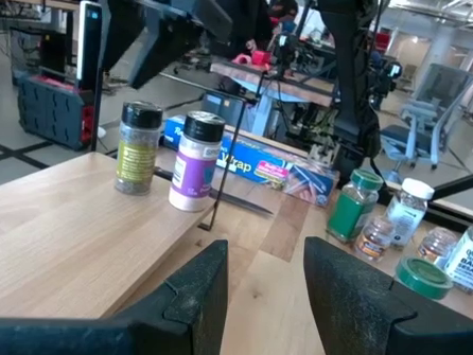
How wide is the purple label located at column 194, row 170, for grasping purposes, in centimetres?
roughly 4.2 cm

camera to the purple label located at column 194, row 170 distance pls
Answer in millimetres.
roughly 383 mm

